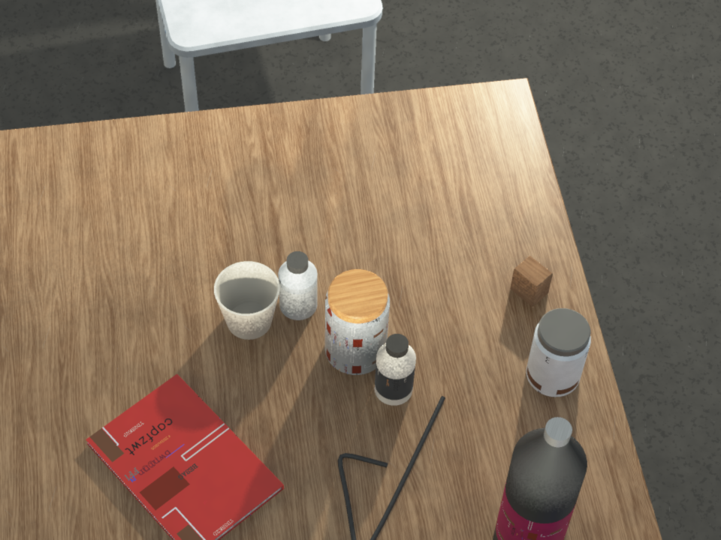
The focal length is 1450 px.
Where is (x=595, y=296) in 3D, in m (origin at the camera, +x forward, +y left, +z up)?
(3.096, -0.503, -0.057)

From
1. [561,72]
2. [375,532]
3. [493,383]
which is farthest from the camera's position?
[561,72]

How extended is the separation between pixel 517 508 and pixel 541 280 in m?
0.430

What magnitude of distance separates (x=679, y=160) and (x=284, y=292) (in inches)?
61.38

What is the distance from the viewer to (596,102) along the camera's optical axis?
3411mm

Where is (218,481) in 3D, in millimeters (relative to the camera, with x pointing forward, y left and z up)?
(1914, 187, -279)

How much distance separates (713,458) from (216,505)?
133.0 centimetres

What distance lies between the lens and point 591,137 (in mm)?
3349

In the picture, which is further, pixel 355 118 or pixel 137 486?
pixel 355 118

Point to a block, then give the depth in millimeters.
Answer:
(531,280), 2060 millimeters

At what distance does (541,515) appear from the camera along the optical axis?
1.717m

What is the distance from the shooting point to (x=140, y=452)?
1.935 metres

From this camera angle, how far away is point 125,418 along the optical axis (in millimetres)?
1964

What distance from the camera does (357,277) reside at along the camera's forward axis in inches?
76.45

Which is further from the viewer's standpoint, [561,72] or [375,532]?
[561,72]

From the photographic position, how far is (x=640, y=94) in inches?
135.01

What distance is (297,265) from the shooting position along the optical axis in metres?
1.994

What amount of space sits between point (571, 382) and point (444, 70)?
5.273 ft
